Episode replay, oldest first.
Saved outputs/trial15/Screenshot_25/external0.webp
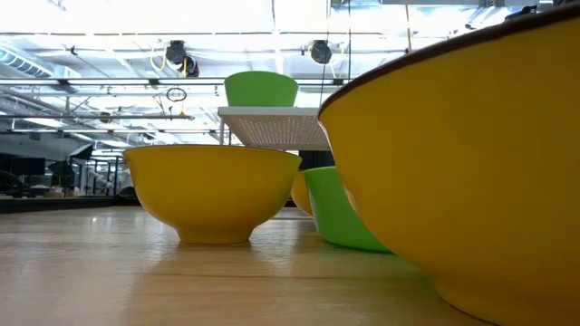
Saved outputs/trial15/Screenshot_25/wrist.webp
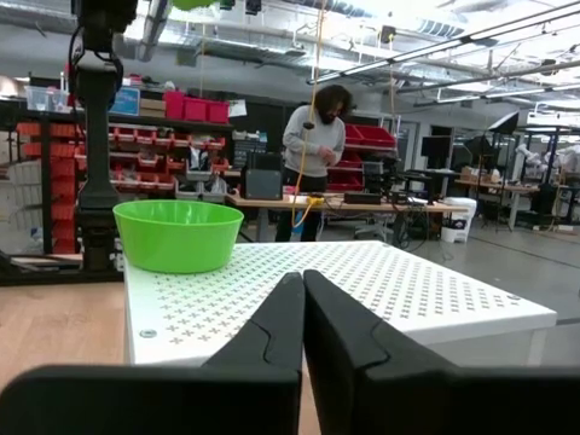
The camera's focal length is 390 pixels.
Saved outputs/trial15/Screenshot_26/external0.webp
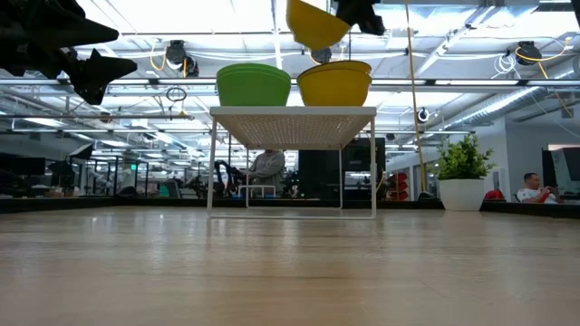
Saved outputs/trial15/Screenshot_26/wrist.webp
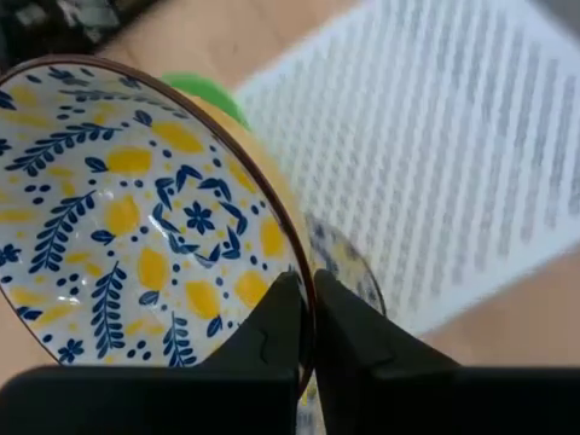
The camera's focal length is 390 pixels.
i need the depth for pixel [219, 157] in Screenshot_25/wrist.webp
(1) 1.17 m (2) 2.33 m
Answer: (2) 2.33 m
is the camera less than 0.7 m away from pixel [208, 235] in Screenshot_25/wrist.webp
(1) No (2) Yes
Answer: (2) Yes
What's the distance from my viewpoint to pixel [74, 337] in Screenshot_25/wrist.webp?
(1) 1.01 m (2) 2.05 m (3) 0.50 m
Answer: (3) 0.50 m
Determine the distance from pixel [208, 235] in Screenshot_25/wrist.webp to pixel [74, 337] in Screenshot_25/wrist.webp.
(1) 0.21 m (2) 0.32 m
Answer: (2) 0.32 m
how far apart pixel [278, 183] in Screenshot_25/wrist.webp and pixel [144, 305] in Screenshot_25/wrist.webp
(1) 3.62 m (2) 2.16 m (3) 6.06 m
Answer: (2) 2.16 m
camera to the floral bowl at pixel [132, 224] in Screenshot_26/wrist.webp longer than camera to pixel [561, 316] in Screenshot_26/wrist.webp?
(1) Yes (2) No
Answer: (2) No
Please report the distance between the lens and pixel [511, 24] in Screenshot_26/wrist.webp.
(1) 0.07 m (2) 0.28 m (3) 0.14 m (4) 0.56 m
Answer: (2) 0.28 m
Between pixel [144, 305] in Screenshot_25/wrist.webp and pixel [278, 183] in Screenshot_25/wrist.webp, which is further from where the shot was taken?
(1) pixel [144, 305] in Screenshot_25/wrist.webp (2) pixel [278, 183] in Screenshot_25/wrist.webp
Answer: (2) pixel [278, 183] in Screenshot_25/wrist.webp
